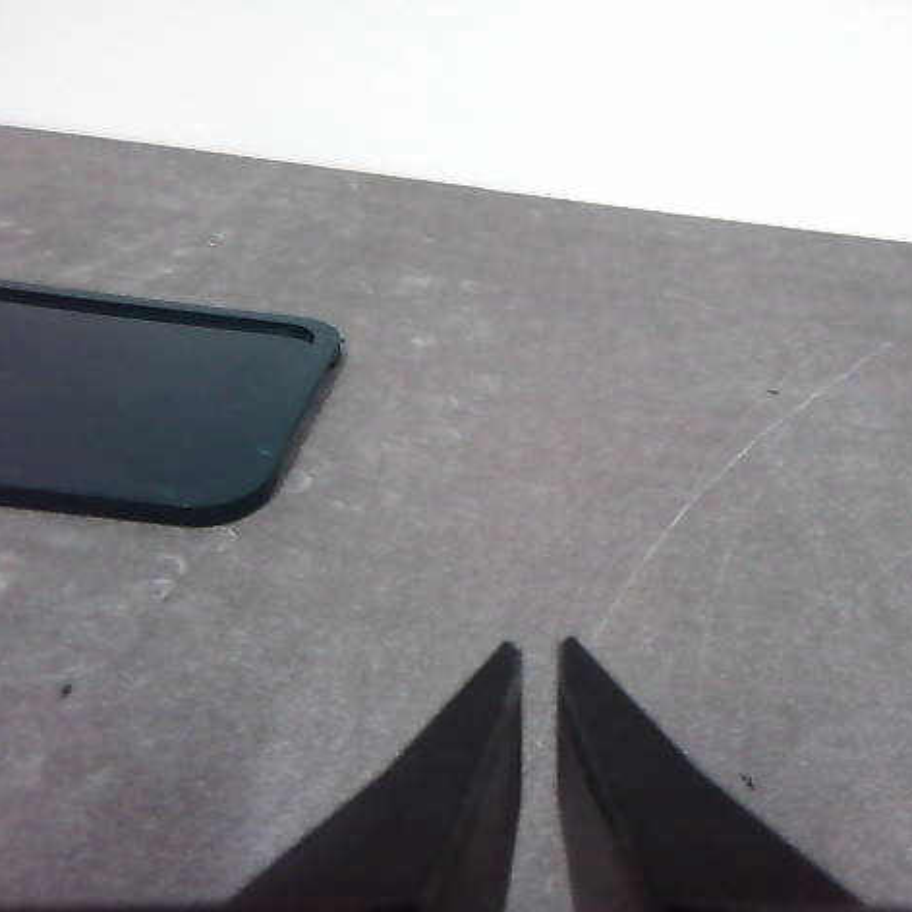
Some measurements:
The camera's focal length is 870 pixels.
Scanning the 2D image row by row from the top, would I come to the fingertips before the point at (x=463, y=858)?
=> yes
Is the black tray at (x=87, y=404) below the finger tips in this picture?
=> no
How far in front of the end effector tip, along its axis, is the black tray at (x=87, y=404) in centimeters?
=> 24.0
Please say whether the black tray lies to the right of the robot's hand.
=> no
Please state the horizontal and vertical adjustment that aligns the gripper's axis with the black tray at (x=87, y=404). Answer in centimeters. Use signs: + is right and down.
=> [-18.4, 3.7]
